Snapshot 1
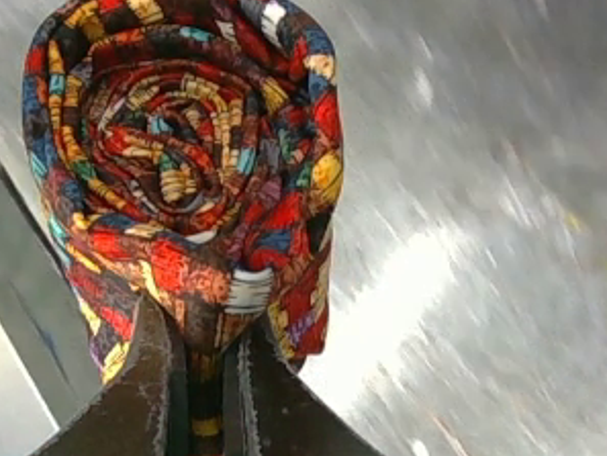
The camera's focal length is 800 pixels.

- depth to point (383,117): 235 millimeters
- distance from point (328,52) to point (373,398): 165 millimeters
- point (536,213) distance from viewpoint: 208 millimeters
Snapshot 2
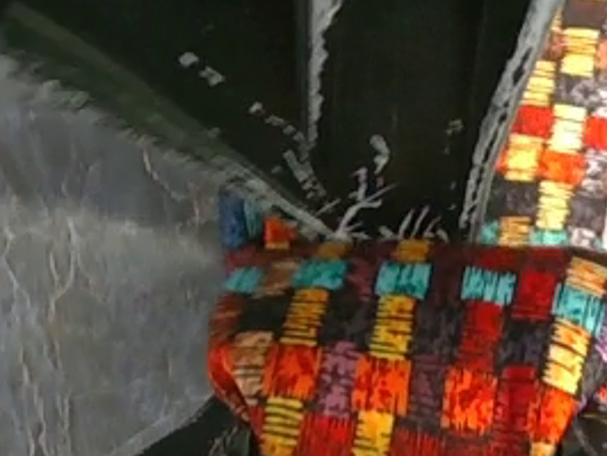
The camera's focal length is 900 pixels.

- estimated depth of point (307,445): 106 millimeters
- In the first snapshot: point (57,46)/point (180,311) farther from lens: point (57,46)
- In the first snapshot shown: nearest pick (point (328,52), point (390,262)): point (328,52)
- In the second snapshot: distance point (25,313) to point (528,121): 94 millimeters
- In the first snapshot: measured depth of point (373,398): 276 millimeters
